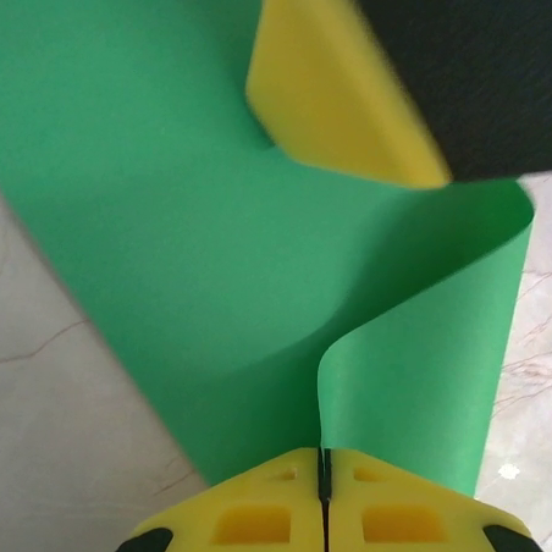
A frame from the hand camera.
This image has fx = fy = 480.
- the green paper sheet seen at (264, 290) left or right of hand: left
- the green paper sheet vertical alignment error from the tool axis, hand camera (millimetres): 33 up
- the green paper sheet distance along gripper axis (millimetres): 14
